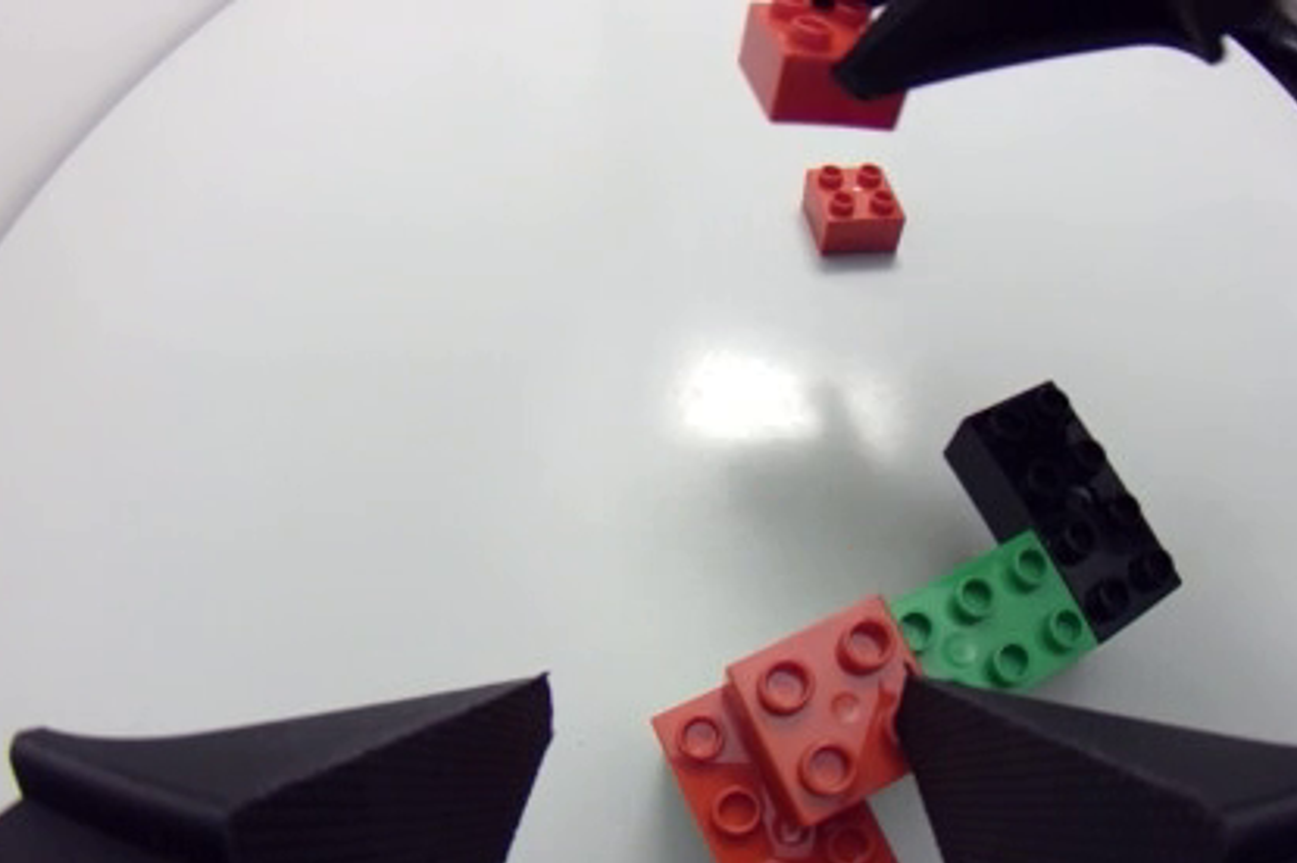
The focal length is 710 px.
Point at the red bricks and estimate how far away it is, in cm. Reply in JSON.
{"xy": [801, 795], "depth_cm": 11.4}
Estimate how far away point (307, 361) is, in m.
0.235
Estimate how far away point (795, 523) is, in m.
0.213
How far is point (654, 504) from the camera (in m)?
0.214
